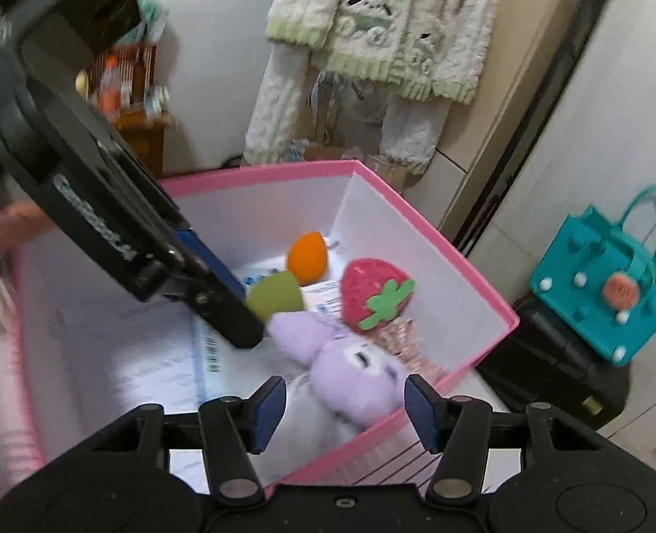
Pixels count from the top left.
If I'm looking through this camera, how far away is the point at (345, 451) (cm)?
14 cm.
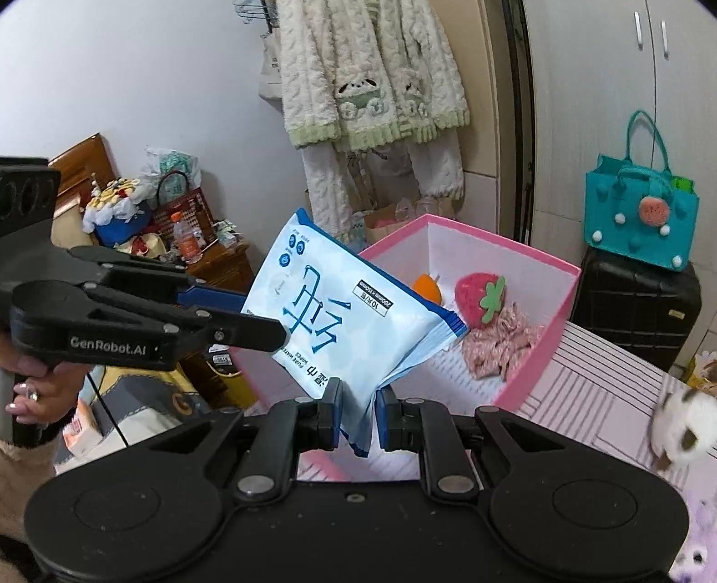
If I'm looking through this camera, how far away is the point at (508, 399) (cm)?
23 cm.
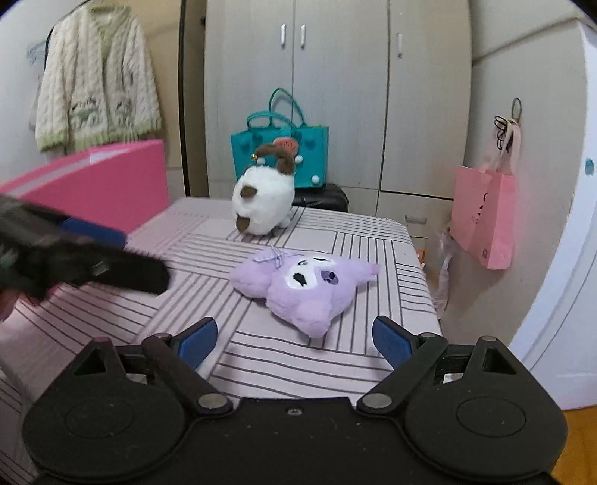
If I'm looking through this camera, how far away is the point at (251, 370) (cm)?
17 cm.
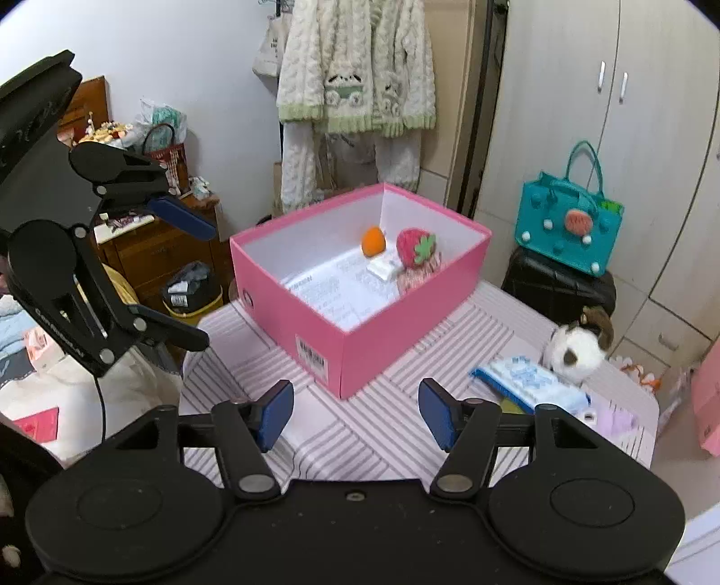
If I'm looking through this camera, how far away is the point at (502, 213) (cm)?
105 cm.
